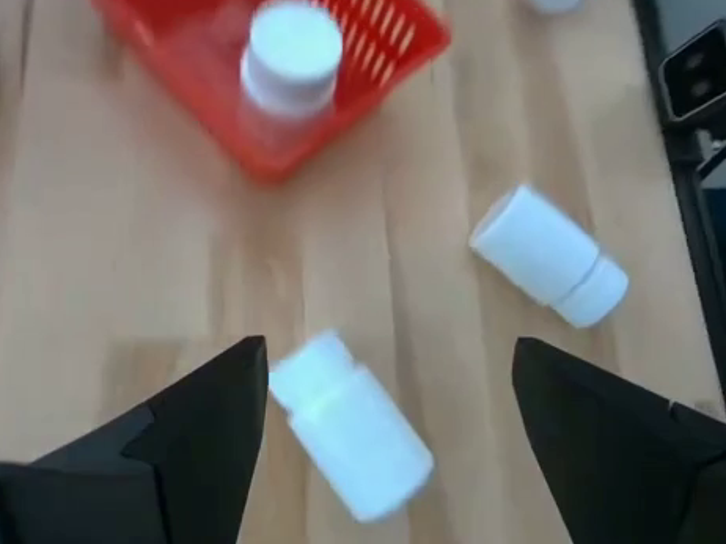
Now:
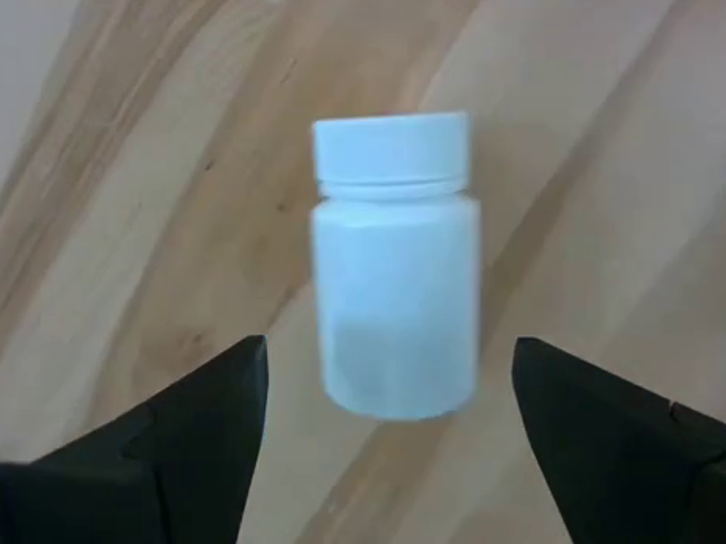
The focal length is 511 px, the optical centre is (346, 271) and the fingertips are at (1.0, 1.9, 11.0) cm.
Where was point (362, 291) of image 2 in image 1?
[339, 443]
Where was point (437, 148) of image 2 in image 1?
[329, 350]
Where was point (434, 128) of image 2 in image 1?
[323, 344]
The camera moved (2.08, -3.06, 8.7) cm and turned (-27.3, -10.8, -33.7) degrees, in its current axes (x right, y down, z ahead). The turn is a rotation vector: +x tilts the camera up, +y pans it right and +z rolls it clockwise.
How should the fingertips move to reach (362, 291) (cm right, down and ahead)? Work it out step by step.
In image 1: (339, 443)
Lens distortion: small
With the camera's turn undone = (339, 443) rotated by (27.3, 10.8, 33.7) degrees = (409, 202)
Disparity in y = 202 - 291 = -89 px
Pixels from centre = 202 - 271 = -69 px
Depth = (focal length * move down - pixels from centre * move ahead) / disparity = (511 * (-3.06) - (-69) * 8.7) / (-89) = (-1563.66 - (-600.3)) / (-89) = -963.36 / (-89) = 10.8 cm
Right of the camera = (x - centre x) * depth / focal length = (362 - 346) * 10.8 / 511 = 0.3 cm
Down from the camera = (y - centre y) * depth / focal length = (291 - 271) * 10.8 / 511 = 0.4 cm
Offset = (right, down, depth) - fingertips = (0.3, 0.4, 10.8) - (1.0, 1.9, 11.0) = (-0.7, -1.5, -0.2) cm
Would the fingertips close on that exact spot? maybe
